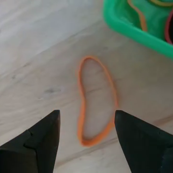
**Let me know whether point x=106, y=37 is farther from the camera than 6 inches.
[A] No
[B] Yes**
[A]

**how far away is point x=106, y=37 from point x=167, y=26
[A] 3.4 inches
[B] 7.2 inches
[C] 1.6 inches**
[C]

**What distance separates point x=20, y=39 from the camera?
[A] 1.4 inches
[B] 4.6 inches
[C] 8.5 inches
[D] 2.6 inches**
[B]

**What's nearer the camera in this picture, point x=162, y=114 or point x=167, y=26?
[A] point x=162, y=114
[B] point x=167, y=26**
[B]

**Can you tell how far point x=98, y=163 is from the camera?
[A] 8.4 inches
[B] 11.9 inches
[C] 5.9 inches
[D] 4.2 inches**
[C]

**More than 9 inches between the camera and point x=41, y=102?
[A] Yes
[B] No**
[B]

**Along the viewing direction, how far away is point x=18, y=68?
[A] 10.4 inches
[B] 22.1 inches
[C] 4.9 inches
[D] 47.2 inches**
[C]

